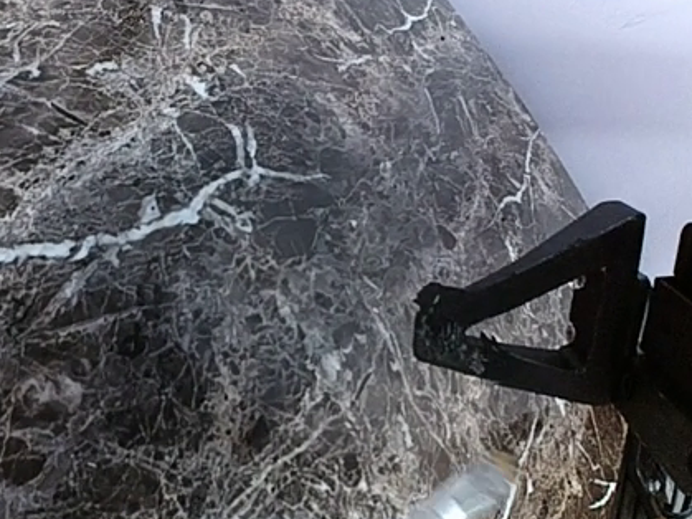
Q: Next, the distance between point x=568, y=5 and point x=641, y=437. (Unit: m)
A: 0.529 metres
Q: So which is further, point x=294, y=5 or point x=641, y=437?
A: point x=294, y=5
Q: Which is the more faraway one, point x=119, y=506 or point x=332, y=7?
A: point x=332, y=7
Q: what depth is point x=28, y=415 at
(Unit: m)
A: 0.143 metres
Q: Distance of point x=568, y=5 from camera < 0.3 metres? Answer yes or no.
A: no
Q: I'm wondering how far point x=276, y=123 is from point x=294, y=5. (Unit: m)
A: 0.110 metres
Q: How far does the camera sit from point x=276, y=123, in m?
A: 0.271 metres
